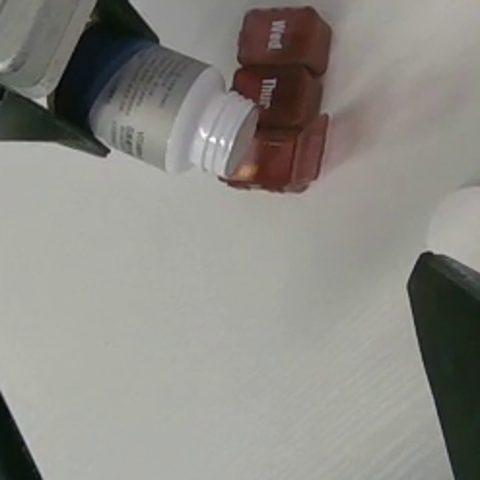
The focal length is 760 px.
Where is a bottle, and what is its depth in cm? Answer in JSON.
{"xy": [156, 103], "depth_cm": 31.1}
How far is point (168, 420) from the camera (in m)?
0.37
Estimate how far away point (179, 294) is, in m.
0.38
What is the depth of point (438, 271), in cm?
13.5
